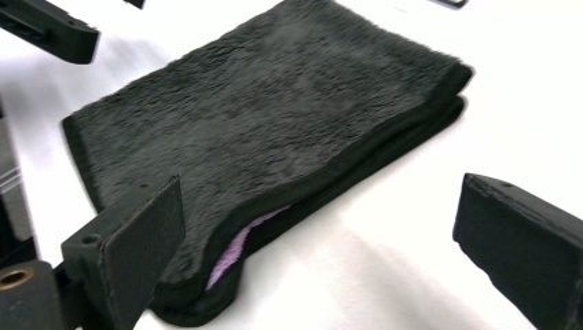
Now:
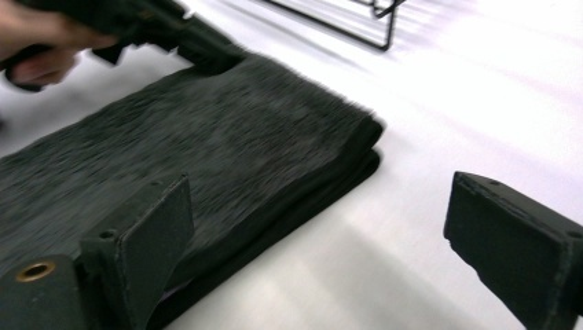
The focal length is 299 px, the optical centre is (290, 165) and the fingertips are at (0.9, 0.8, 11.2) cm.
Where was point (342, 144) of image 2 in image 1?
[429, 90]
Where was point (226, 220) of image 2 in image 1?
[321, 154]
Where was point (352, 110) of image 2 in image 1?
[439, 58]
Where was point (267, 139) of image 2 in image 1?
[353, 84]
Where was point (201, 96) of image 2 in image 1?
[281, 46]
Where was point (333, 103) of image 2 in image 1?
[418, 52]
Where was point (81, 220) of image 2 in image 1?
[182, 152]
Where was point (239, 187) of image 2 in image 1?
[332, 125]
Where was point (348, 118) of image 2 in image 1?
[435, 66]
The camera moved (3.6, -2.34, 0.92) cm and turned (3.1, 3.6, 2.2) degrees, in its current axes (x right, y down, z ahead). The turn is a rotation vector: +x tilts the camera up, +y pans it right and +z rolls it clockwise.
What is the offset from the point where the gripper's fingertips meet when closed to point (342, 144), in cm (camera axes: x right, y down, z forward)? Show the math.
In image 1: (429, 90)
Lens distortion: small
Without the rotation = (429, 90) rotated by (-3.1, -3.6, -2.2) degrees = (403, 104)
Disparity in x = 403 − 342 = 61 px
Pixels from centre = 403 − 290 = 113 px
Depth = (focal length × move right − pixels from centre × move ahead) ÷ disparity = (299 × 3.6 − 113 × 0.92) ÷ 61 = (1076.4 − 103.96) ÷ 61 = 972.44 ÷ 61 = 15.9 cm
Right of the camera = (x − centre x) × depth ÷ focal length = (342 − 290) × 15.9 ÷ 299 = 2.8 cm
Down from the camera = (y − centre y) × depth ÷ focal length = (144 − 165) × 15.9 ÷ 299 = -1.1 cm
Offset = (right, down, depth) − fingertips = (2.8, -1.1, 15.9) − (0.9, 0.8, 11.2) = (1.9, -1.9, 4.7) cm
Would closing now pinch that exact spot? no
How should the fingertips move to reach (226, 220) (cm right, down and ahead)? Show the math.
In image 1: (321, 154)
Lens distortion: small
Without the rotation = (321, 154) rotated by (-3.1, -3.6, -2.2) degrees = (302, 169)
Disparity in x = 302 − 226 = 76 px
Pixels from centre = 302 − 290 = 12 px
Depth = (focal length × move right − pixels from centre × move ahead) ÷ disparity = (299 × 3.6 − 12 × 0.92) ÷ 76 = (1076.4 − 11.04) ÷ 76 = 1065.36 ÷ 76 = 14.0 cm
Right of the camera = (x − centre x) × depth ÷ focal length = (226 − 290) × 14.0 ÷ 299 = -3.0 cm
Down from the camera = (y − centre y) × depth ÷ focal length = (220 − 165) × 14.0 ÷ 299 = 2.6 cm
Offset = (right, down, depth) − fingertips = (-3.0, 2.6, 14.0) − (0.9, 0.8, 11.2) = (-3.9, 1.8, 2.8) cm
Would closing now pinch that exact spot? no
